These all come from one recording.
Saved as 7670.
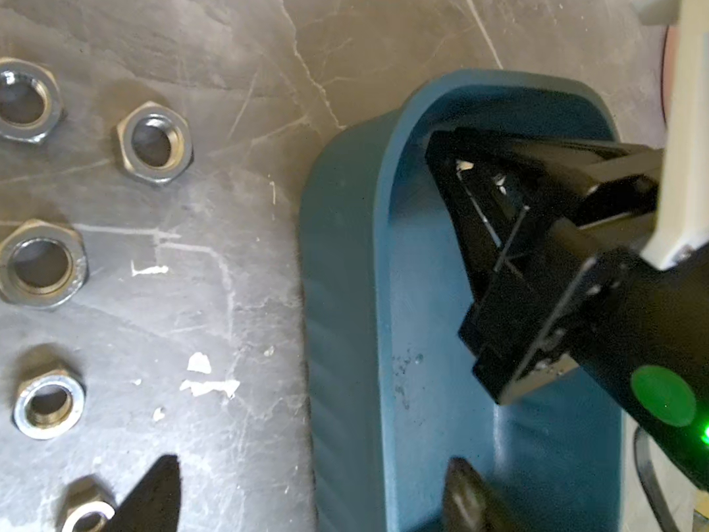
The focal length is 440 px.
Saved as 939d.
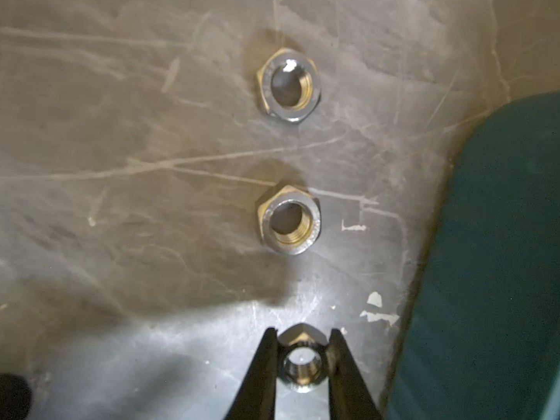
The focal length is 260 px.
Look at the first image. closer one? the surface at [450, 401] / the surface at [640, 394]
the surface at [640, 394]
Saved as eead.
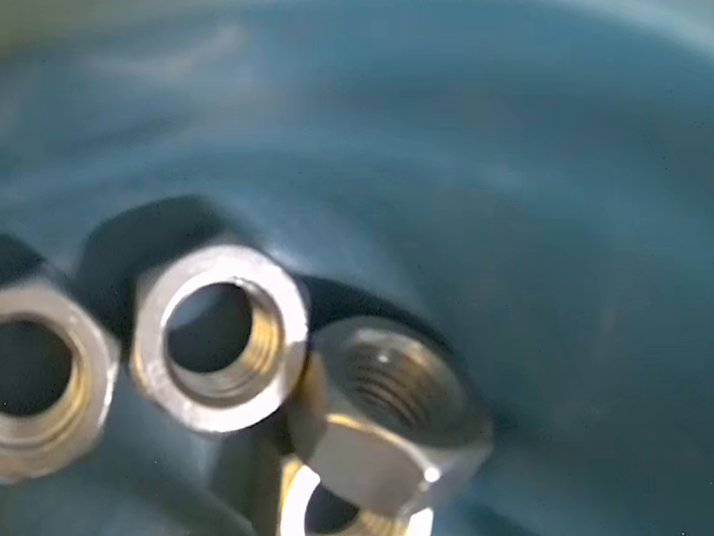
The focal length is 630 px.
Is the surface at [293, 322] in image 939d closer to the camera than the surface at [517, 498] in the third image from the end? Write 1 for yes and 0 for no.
1
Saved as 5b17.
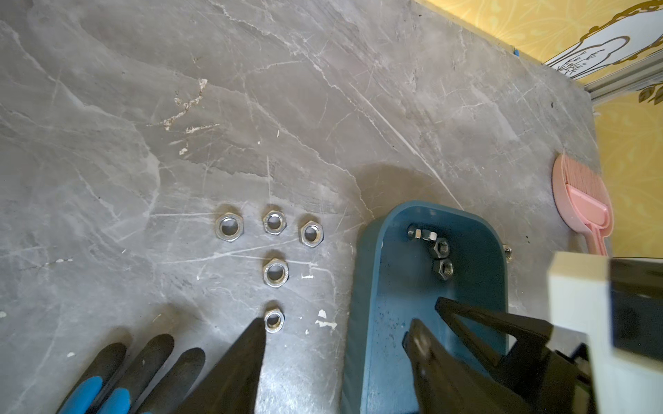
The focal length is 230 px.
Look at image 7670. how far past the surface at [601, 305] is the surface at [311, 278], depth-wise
38 mm
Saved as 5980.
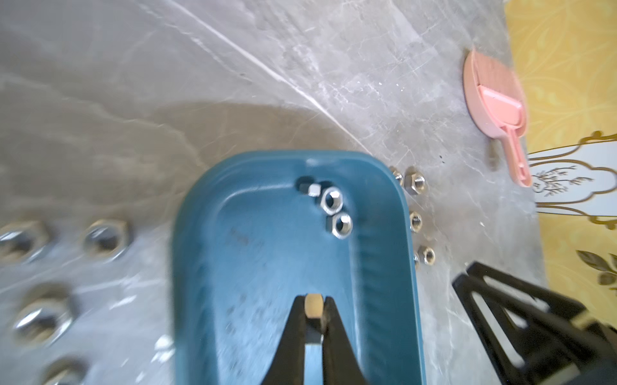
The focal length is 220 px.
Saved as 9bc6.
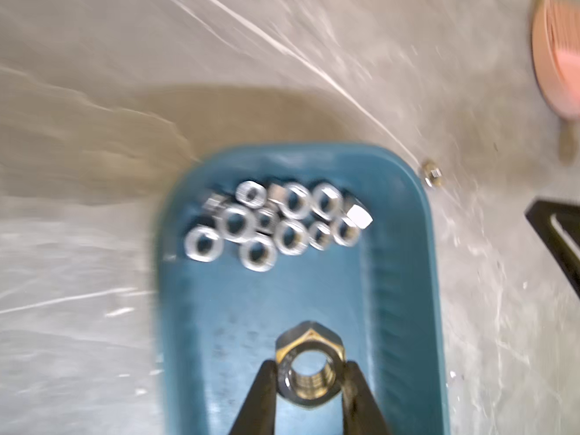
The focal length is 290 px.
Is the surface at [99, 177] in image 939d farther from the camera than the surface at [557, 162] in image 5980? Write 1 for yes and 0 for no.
0
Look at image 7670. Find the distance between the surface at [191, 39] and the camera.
150 mm
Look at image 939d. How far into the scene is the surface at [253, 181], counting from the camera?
102 mm
